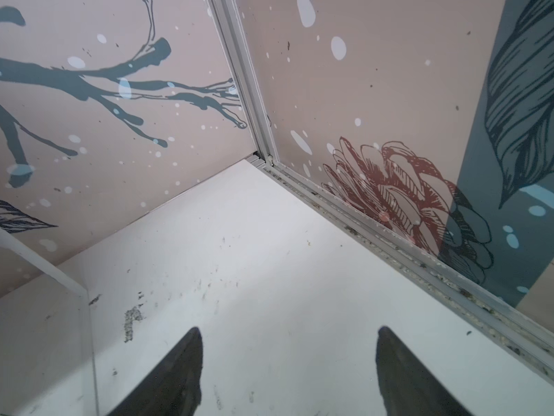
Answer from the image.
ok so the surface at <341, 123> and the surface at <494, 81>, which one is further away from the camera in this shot the surface at <341, 123>
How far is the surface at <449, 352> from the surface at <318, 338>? ~12 cm
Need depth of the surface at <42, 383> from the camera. ~29 cm
